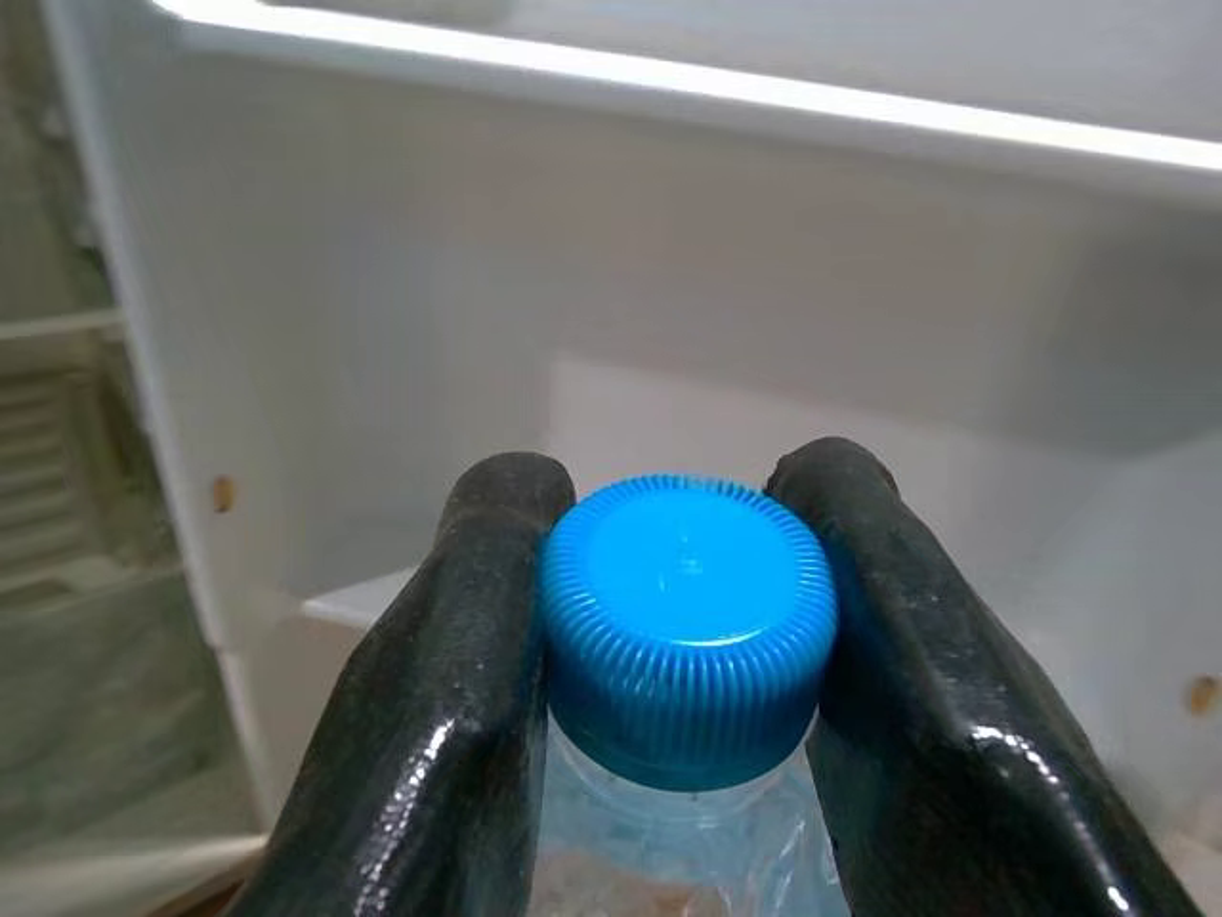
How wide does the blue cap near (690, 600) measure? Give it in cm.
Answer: 2.6 cm
